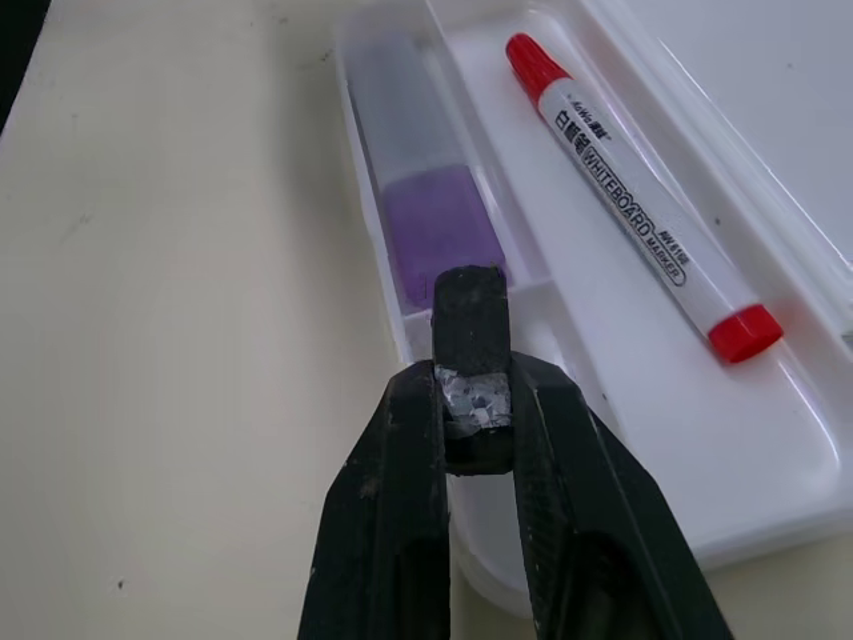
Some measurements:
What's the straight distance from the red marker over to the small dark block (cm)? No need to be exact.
Looks like 8 centimeters.

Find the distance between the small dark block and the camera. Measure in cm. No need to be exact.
Around 10 centimeters.

